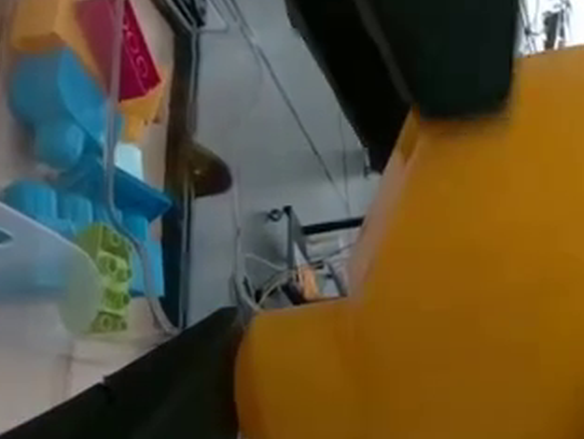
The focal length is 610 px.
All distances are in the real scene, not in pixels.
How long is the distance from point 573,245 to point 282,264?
356.9 centimetres

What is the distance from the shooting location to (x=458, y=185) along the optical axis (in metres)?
0.081

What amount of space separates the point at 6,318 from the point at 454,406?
1.029 ft

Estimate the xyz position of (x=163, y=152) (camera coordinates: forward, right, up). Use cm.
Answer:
(55.3, -11.1, 5.9)

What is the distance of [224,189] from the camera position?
0.613 meters

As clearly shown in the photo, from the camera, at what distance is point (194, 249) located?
21.12 inches

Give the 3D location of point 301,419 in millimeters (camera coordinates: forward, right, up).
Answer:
(88, 2, -29)

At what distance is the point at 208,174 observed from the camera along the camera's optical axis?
0.579 meters

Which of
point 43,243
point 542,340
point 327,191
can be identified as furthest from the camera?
point 327,191

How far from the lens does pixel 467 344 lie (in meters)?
0.082

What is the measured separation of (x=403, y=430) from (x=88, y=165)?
1.092ft

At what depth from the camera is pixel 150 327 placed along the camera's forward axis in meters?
0.481

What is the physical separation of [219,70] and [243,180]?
106.24 inches

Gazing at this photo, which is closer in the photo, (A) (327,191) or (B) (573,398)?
(B) (573,398)

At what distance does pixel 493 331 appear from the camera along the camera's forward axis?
81 millimetres

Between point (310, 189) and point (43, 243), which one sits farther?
point (310, 189)

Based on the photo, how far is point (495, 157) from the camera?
80 mm

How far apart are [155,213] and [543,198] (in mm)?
401

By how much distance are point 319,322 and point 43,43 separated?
33.7 cm

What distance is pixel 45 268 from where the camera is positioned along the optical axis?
0.958 ft

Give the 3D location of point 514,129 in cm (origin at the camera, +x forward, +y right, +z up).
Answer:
(7.9, 3.0, 1.2)

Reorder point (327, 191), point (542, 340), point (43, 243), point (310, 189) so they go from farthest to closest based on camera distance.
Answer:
point (327, 191), point (310, 189), point (43, 243), point (542, 340)

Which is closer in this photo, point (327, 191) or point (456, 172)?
point (456, 172)
